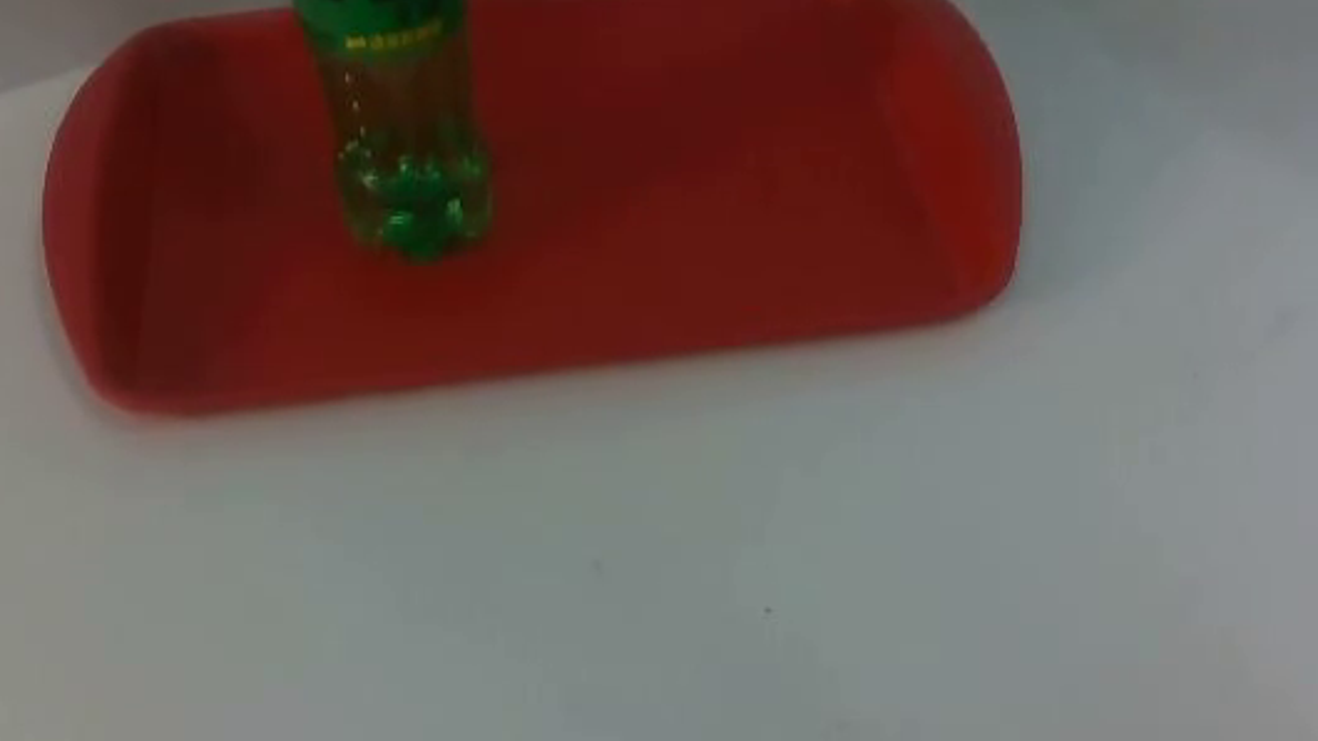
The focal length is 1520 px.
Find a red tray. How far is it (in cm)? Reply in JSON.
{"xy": [754, 145], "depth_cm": 64.8}
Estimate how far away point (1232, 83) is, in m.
0.660
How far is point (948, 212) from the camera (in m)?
0.604
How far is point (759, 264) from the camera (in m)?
0.600
